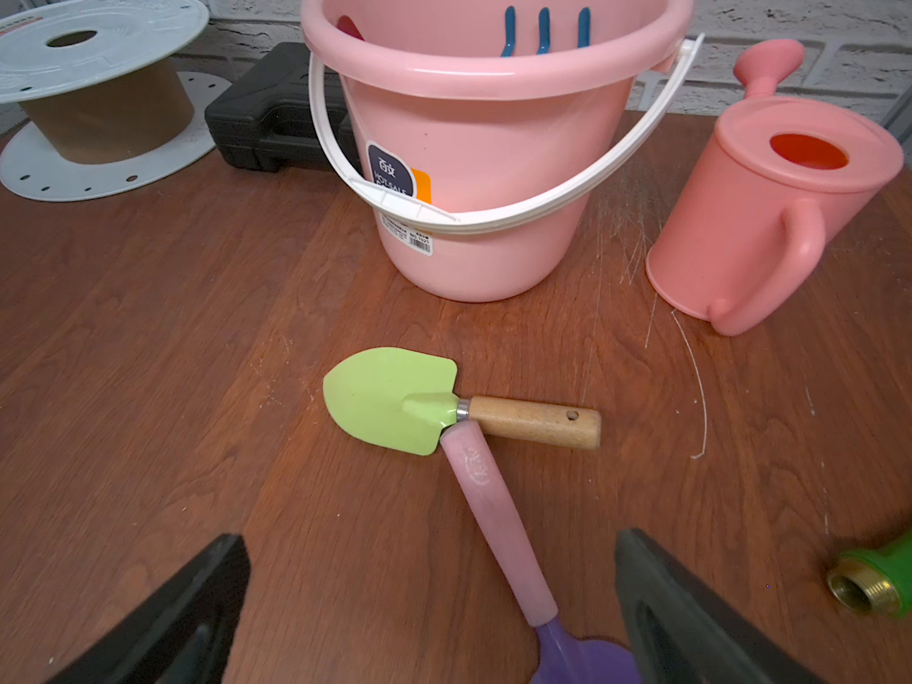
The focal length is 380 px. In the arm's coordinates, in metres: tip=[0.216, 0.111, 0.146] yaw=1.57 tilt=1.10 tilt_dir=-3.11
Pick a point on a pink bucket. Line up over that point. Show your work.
Pink bucket: pixel (482, 131)
Where the gripper would land: (451, 602)
Error right in the image ≈ 0.022 m
Error up in the image ≈ 0.167 m
Image right, in the arm's axes = (cos(yaw), sin(yaw)) = (cos(1.57), sin(1.57)) = (0.001, 1.000)
Image up, in the arm's axes = (-sin(yaw), cos(yaw)) = (-1.000, 0.001)
Move = error right * image right + error up * image up = 0.022 * (0.001, 1.000) + 0.167 * (-1.000, 0.001) = (-0.167, 0.022) m
New position = tip + move = (0.216, 0.111) + (-0.167, 0.022) = (0.049, 0.133) m
Length of the move = sqrt((-0.167)^2 + 0.022^2) = 0.168 m
Lined up before moving (within 0.02 m)? 0.168 >= 0.02, so no
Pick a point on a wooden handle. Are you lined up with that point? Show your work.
Wooden handle: pixel (566, 426)
Where the gripper would land: (451, 602)
Error right in the image ≈ 0.070 m
Error up in the image ≈ 0.080 m
Image right, in the arm's axes = (cos(yaw), sin(yaw)) = (cos(1.57), sin(1.57)) = (0.001, 1.000)
Image up, in the arm's axes = (-sin(yaw), cos(yaw)) = (-1.000, 0.001)
Move = error right * image right + error up * image up = 0.070 * (0.001, 1.000) + 0.080 * (-1.000, 0.001) = (-0.080, 0.070) m
New position = tip + move = (0.216, 0.111) + (-0.080, 0.070) = (0.136, 0.181) m
Length of the move = sqrt((-0.080)^2 + 0.070^2) = 0.106 m
Lined up (within 0.02 m)? 0.106 >= 0.02, so no
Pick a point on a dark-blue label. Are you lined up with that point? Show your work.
Dark-blue label: pixel (391, 174)
Where the gripper would land: (451, 602)
Error right in the image ≈ -0.029 m
Error up in the image ≈ 0.190 m
Image right, in the arm's axes = (cos(yaw), sin(yaw)) = (cos(1.57), sin(1.57)) = (0.001, 1.000)
Image up, in the arm's axes = (-sin(yaw), cos(yaw)) = (-1.000, 0.001)
Move = error right * image right + error up * image up = -0.029 * (0.001, 1.000) + 0.190 * (-1.000, 0.001) = (-0.190, -0.029) m
New position = tip + move = (0.216, 0.111) + (-0.190, -0.029) = (0.026, 0.082) m
Length of the move = sqrt((-0.190)^2 + (-0.029)^2) = 0.192 m
Lined up (within 0.02 m)? 0.192 >= 0.02, so no
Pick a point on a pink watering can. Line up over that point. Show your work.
Pink watering can: pixel (725, 272)
Where the gripper would land: (451, 602)
Error right in the image ≈ 0.193 m
Error up in the image ≈ 0.176 m
Image right, in the arm's axes = (cos(yaw), sin(yaw)) = (cos(1.57), sin(1.57)) = (0.001, 1.000)
Image up, in the arm's axes = (-sin(yaw), cos(yaw)) = (-1.000, 0.001)
Move = error right * image right + error up * image up = 0.193 * (0.001, 1.000) + 0.176 * (-1.000, 0.001) = (-0.176, 0.193) m
New position = tip + move = (0.216, 0.111) + (-0.176, 0.193) = (0.040, 0.304) m
Length of the move = sqrt((-0.176)^2 + 0.193^2) = 0.261 m
Lined up before moving (within 0.02 m)? 0.261 >= 0.02, so no
